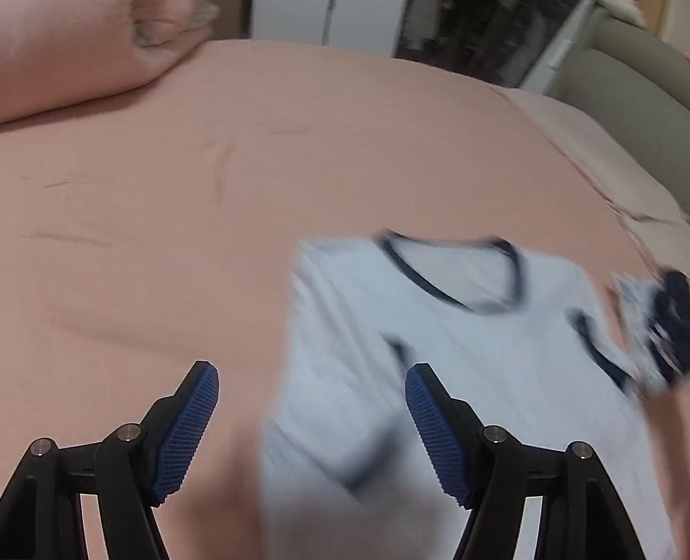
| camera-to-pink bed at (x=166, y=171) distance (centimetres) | 31.2 |
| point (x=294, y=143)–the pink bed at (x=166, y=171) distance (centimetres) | 16.1 |
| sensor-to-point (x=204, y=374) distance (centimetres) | 10.2 |
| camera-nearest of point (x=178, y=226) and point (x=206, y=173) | point (x=178, y=226) |
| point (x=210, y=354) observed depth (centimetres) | 20.4 |
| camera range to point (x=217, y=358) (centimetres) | 20.3 |
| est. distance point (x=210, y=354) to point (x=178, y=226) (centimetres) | 13.2 |
